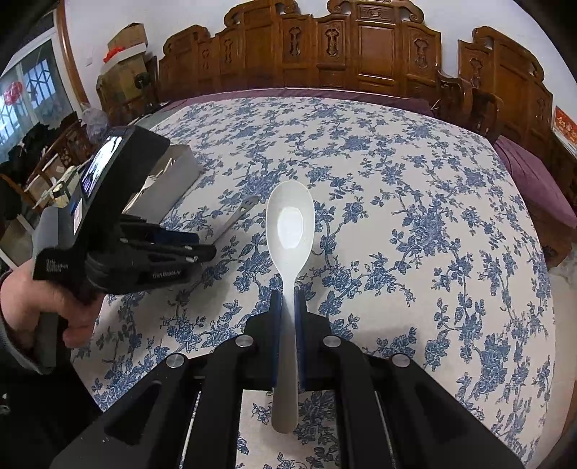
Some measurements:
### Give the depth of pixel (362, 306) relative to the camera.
I'd say 18.4 centimeters.

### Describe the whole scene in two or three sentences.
A large table covered with a blue and white floral cloth fills most of the view, with carved wooden benches behind it. A white spoon is in front of the black gripper at the bottom of the photo. On the left, a person's hand holds another black hand-held device, and there is a box on the table behind it.

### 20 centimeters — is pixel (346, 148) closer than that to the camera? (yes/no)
No

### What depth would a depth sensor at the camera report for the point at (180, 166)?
It's roughly 29.5 centimeters from the lens.

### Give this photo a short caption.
White spoon above a floral tablecloth

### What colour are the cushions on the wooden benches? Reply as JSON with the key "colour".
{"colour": "purple"}

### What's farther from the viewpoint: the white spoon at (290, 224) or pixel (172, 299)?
I think pixel (172, 299).

